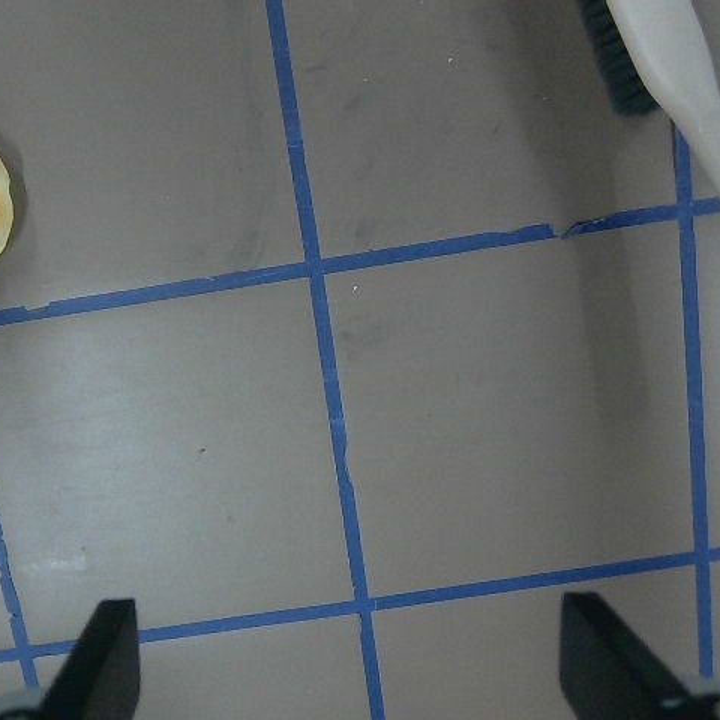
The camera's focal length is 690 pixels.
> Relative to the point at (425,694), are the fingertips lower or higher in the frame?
higher
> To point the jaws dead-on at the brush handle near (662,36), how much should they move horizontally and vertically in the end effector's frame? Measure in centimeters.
right 18.7 / up 21.3
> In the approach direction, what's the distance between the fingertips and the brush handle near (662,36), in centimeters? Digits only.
23.3
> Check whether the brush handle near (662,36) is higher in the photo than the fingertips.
yes
